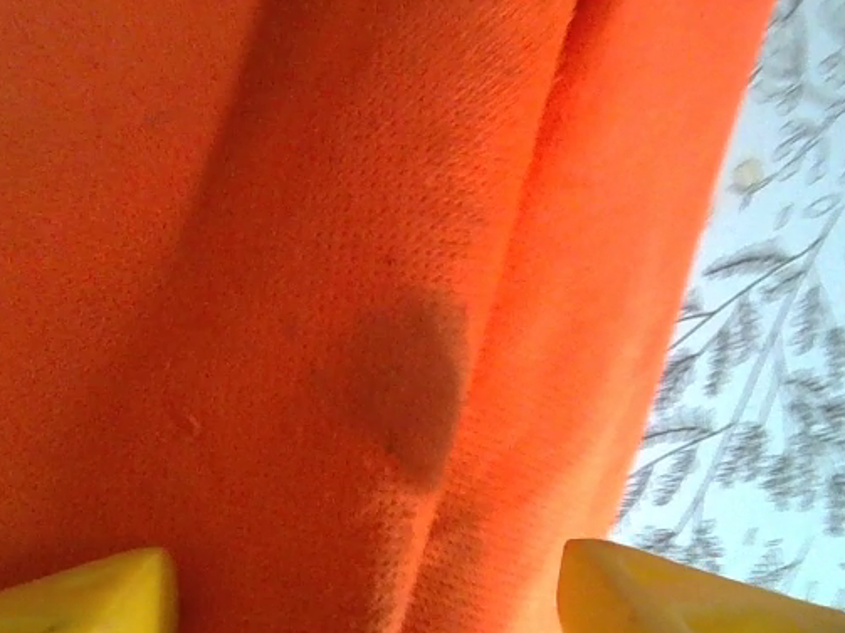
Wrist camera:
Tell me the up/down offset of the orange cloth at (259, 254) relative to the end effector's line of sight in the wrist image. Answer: It's 4.2 cm up.
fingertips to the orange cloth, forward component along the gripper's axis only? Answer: 2.0 cm along the approach axis.
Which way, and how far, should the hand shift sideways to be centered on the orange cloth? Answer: Should be 1.6 cm to the left.
